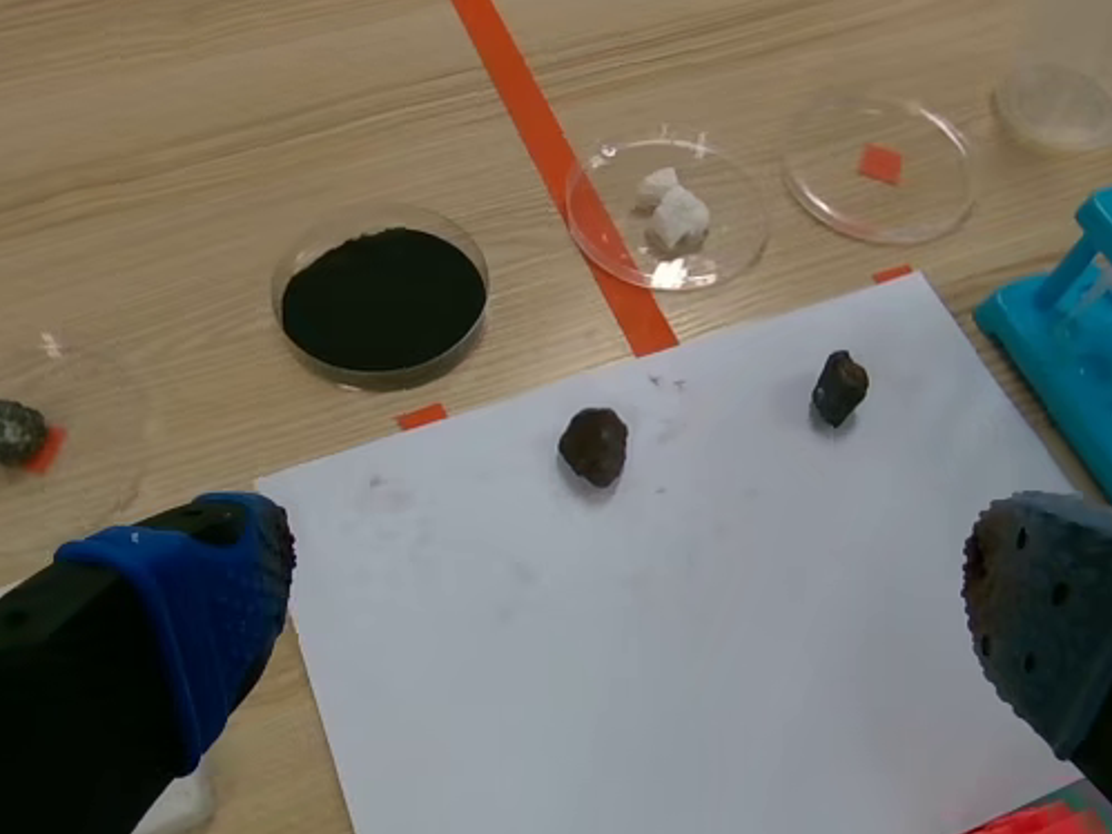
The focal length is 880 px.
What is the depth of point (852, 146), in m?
0.42
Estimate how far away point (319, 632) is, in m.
0.31
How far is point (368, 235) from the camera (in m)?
0.38
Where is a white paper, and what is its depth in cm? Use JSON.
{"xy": [660, 710], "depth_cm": 30.1}
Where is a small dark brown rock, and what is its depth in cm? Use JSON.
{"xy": [596, 438], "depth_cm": 32.3}
